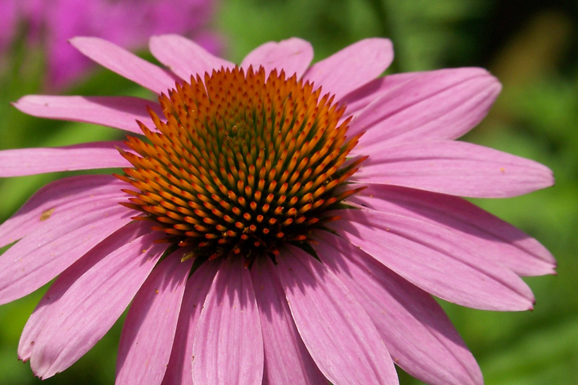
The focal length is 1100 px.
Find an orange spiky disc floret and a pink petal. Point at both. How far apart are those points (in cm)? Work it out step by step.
Orange spiky disc floret: pixel (241, 162), depth ≈ 17.5 cm
Pink petal: pixel (293, 376), depth ≈ 15.4 cm
Difference across the image ≈ 3.2 cm
Depth difference = 17.5 − 15.4 = 2.1 cm
Total distance = √(difference across the image² + depth difference²) = √(3.2² + 2.1²) = 3.8 cm
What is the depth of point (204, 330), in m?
0.157
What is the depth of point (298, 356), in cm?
15.6
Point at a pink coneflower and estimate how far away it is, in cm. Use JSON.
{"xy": [264, 237], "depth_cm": 17.0}
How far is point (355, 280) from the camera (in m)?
0.162
